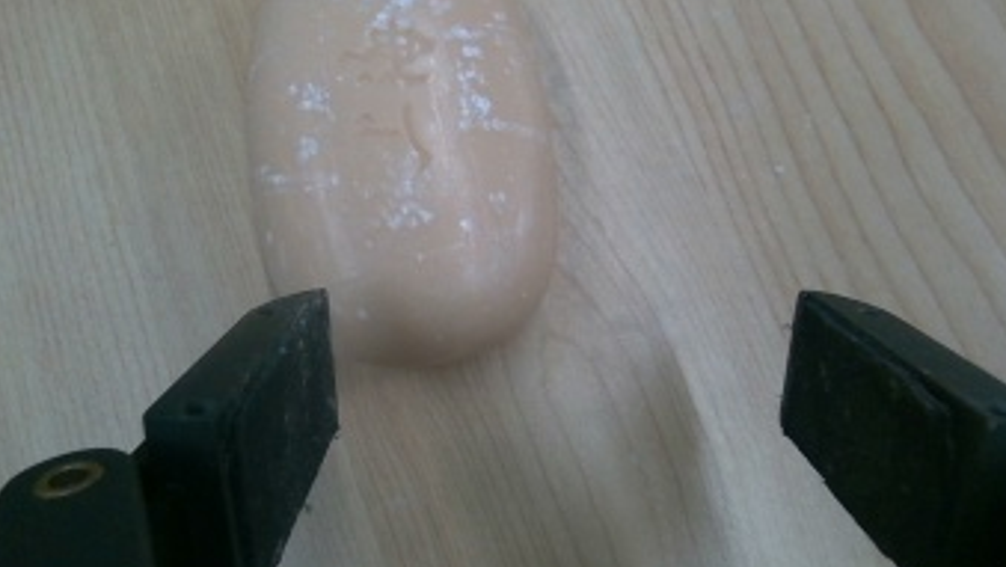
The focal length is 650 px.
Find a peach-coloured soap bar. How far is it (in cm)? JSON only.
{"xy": [402, 158], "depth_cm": 11.2}
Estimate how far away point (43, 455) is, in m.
0.125
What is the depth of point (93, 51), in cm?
14.4
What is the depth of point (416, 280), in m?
0.110
